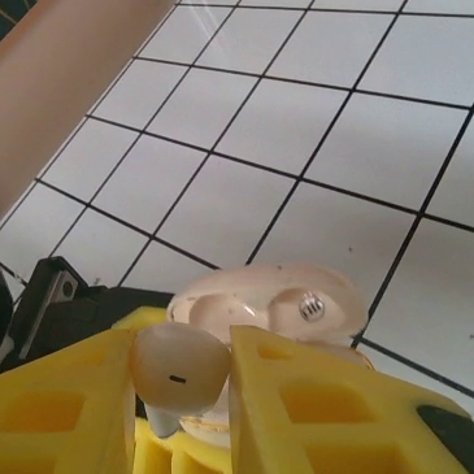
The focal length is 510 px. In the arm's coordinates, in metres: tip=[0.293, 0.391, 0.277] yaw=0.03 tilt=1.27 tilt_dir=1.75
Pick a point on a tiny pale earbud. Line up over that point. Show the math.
Tiny pale earbud: at (178, 362)
Going straight down, the gripper lands at: (179, 357)
Gap right in the image ~ 0.004 m
Gap up in the image ~ -0.005 m
Image right, in the arm's axes = (cos(yaw), sin(yaw)) = (cos(0.03), sin(0.03)) = (1.000, 0.030)
Image up, in the arm's axes = (-sin(yaw), cos(yaw)) = (-0.030, 1.000)
Move = gap right * image right + gap up * image up = 0.004 * (1.000, 0.030) + (-0.005) * (-0.030, 1.000) = (0.004, -0.005) m
Goal = tip + move = (0.293, 0.391) + (0.004, -0.005) = (0.297, 0.386) m
Length of the move = sqrt(0.004**2 + (-0.005)**2) = 0.006 m
Lined up to begin with (within 0.02 m)? 0.006 < 0.02, so yes
